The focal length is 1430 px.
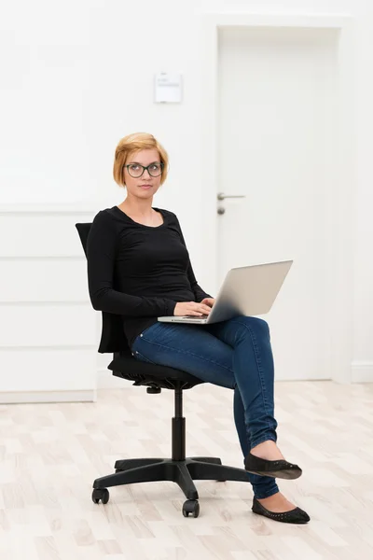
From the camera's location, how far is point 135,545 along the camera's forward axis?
416 centimetres

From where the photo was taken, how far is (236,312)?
460 centimetres

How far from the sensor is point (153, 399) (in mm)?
7663

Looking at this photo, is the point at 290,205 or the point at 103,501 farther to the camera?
the point at 290,205

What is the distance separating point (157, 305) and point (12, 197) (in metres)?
3.40

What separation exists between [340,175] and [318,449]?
2769 mm

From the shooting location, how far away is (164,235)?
504 centimetres

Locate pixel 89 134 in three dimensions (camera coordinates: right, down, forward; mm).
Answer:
(-546, -812, 8008)

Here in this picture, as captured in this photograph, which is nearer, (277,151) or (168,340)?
(168,340)

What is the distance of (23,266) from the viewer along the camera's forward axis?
24.4 ft

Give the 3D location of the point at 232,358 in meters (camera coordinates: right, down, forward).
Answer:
(0.15, 0.25, 4.51)

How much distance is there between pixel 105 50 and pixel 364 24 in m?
1.52

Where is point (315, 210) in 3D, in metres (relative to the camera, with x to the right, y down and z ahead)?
(0.77, -0.41, 8.47)

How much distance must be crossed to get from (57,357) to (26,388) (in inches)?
9.1

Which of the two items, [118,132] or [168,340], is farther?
[118,132]

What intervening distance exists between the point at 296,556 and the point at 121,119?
441cm

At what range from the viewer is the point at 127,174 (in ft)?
16.3

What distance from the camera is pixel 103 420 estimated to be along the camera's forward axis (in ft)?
22.5

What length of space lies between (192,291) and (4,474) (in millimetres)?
992

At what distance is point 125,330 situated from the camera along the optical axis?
484 centimetres

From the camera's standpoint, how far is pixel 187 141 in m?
8.13
